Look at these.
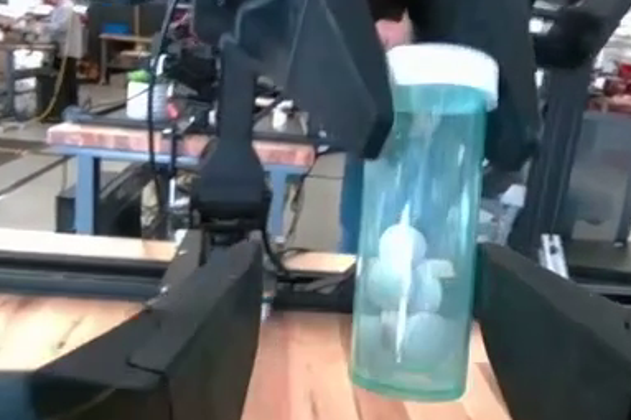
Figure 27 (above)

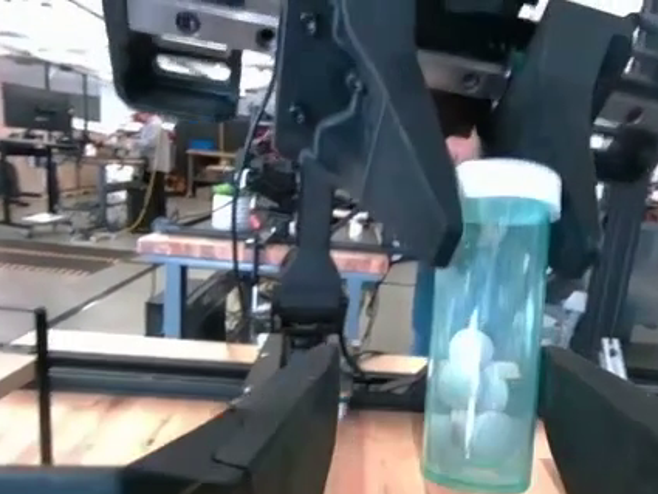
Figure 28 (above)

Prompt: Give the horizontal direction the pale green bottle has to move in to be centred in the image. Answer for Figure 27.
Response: Left.

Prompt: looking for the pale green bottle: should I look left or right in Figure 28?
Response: Right.

